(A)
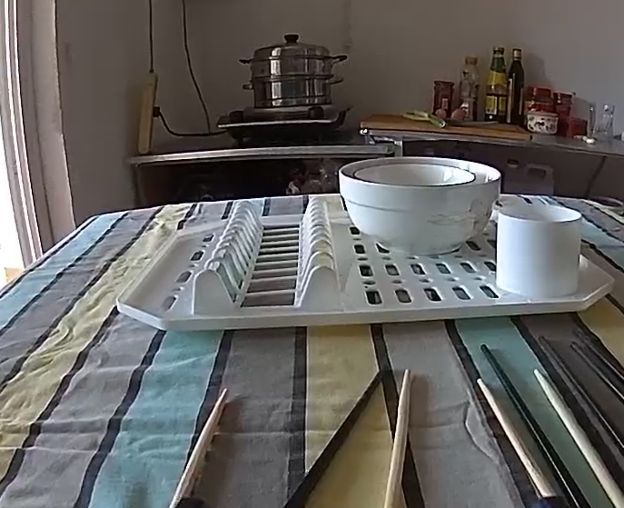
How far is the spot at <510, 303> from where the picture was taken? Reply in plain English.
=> 39.5 cm from the camera.
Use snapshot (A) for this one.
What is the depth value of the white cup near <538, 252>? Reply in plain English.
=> Estimated at 39.3 cm.
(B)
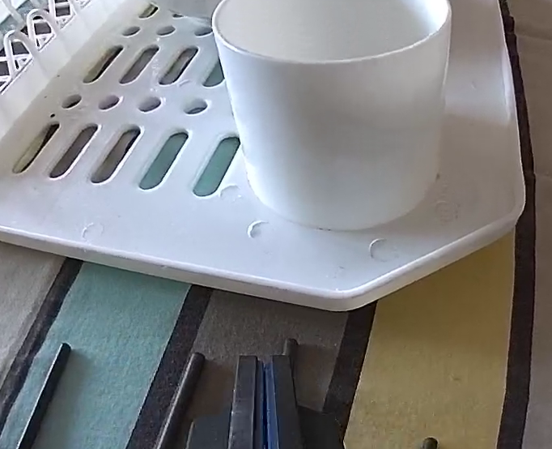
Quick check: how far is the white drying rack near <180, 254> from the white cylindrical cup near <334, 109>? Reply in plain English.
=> roughly 6.6 cm
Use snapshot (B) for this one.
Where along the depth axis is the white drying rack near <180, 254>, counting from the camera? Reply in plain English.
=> About 15.1 cm from the camera.
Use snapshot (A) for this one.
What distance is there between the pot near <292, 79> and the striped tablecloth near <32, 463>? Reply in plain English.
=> Roughly 143.4 cm.
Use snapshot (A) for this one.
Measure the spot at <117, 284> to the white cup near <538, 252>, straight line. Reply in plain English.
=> About 36.7 cm, straight-line.
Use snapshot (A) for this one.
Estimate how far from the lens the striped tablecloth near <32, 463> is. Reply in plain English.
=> 25.5 cm from the camera.
